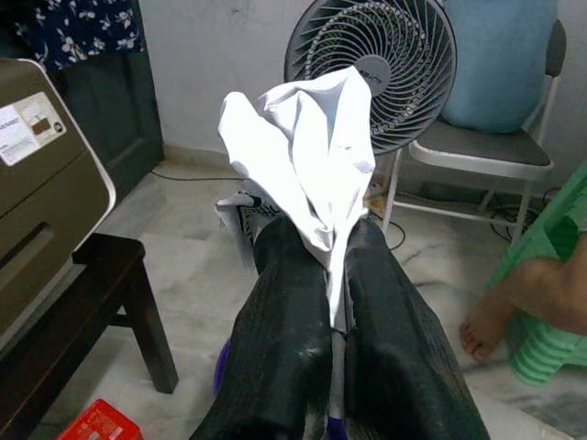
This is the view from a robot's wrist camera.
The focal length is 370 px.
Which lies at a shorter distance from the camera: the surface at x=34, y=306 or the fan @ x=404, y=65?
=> the surface at x=34, y=306
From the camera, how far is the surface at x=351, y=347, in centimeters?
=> 6.4 cm
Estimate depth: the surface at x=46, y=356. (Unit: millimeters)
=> 456 mm
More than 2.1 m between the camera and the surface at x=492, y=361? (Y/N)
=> N
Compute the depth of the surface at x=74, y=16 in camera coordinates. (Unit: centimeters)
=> 96.3 cm
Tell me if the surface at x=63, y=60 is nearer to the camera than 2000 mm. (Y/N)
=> Y
